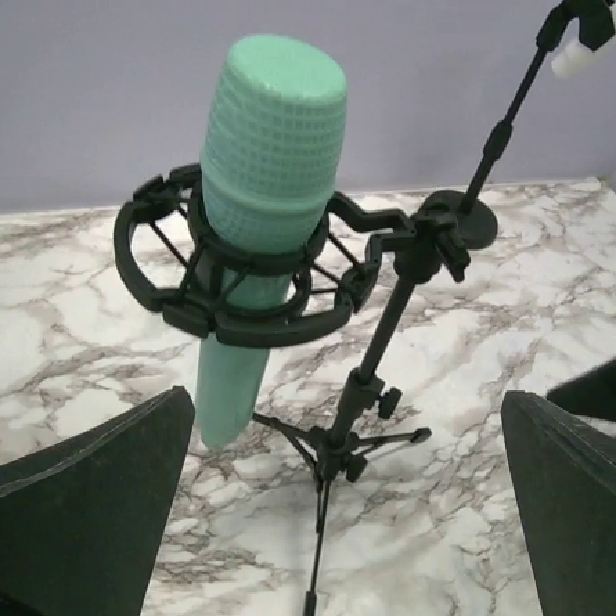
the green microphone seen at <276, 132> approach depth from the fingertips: 6.3 centimeters
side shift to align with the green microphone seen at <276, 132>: left 2.1 centimeters
